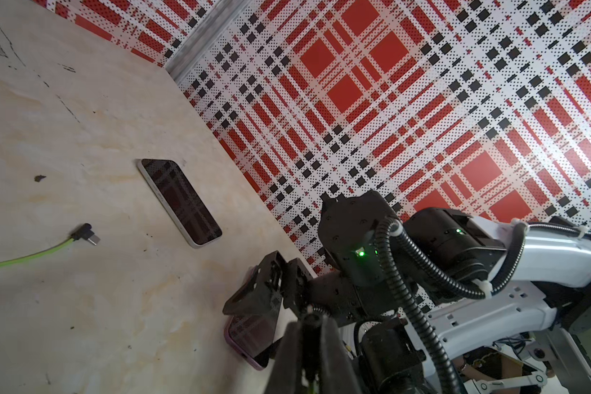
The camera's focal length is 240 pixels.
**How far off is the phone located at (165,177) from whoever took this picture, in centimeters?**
37.4 centimeters.

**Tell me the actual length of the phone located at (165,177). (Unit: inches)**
5.9 inches.

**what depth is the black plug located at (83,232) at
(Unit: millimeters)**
232 millimeters.

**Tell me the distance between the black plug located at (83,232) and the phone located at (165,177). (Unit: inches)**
6.1 inches.

